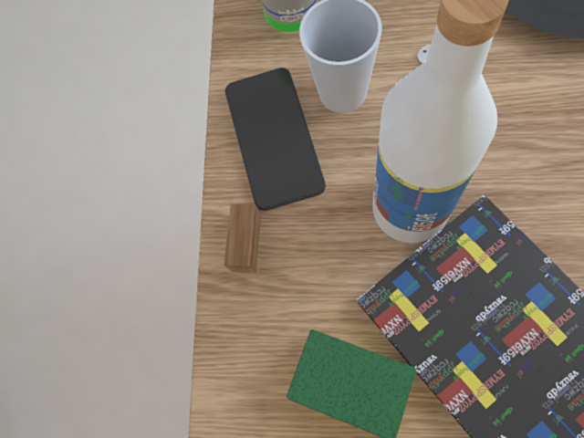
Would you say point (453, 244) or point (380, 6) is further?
point (380, 6)

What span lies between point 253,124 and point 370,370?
0.281 metres

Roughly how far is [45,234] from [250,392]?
4.298 ft

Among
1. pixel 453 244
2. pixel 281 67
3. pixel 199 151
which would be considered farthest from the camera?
pixel 199 151

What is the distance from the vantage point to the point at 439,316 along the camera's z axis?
0.479 metres

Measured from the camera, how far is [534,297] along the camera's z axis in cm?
47.4

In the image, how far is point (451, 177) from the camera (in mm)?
360

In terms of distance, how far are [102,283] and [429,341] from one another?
1248mm

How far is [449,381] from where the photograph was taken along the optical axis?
18.14 inches

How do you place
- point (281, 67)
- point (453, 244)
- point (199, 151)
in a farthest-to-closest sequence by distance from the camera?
point (199, 151) → point (281, 67) → point (453, 244)

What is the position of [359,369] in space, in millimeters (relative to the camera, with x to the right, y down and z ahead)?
(58, 129, 454)

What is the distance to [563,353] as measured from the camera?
1.500ft

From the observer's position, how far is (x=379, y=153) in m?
0.400

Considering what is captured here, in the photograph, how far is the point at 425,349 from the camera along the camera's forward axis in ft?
1.546

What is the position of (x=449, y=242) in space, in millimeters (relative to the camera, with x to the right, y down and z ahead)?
(148, 22, 498)

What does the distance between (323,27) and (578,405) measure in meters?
0.409

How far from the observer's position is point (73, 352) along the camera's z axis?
147.2 cm

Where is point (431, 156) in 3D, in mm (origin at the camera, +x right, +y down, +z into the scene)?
(89, -40, 337)

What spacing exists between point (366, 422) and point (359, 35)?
360 millimetres

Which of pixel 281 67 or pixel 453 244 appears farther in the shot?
pixel 281 67

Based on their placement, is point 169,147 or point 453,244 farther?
point 169,147

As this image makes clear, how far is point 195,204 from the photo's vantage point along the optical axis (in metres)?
1.565

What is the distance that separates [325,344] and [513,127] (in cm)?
29.6
